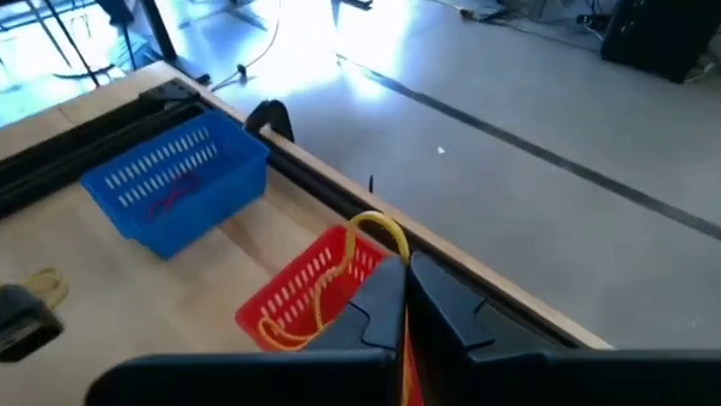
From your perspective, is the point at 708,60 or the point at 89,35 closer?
the point at 708,60

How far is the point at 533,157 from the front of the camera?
1.79 meters

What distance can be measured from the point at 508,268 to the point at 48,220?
1325mm

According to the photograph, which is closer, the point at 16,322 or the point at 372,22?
the point at 16,322

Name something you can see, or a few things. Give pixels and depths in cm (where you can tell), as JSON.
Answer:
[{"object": "red basket", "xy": [311, 292], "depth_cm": 33.1}, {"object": "yellow rubber band", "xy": [398, 235]}, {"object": "orange strip", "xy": [407, 352]}]

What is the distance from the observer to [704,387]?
34mm

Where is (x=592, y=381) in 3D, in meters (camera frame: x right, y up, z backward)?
(0.021, -0.016, -0.034)

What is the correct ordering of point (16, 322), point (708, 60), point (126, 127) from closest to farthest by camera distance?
point (16, 322), point (126, 127), point (708, 60)

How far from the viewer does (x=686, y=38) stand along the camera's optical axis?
2.10 m

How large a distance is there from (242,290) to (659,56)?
2.80 meters

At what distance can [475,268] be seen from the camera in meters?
0.35

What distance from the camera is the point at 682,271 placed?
136.3cm

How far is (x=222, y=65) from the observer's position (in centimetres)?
240.3

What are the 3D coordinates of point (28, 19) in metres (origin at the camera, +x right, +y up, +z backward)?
(-2.189, 1.205, -2.614)

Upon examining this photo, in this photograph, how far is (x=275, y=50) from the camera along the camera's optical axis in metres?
2.54

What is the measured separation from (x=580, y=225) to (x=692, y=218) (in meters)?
0.47

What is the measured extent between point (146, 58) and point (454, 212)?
1.96 meters

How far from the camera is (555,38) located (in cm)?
256.1
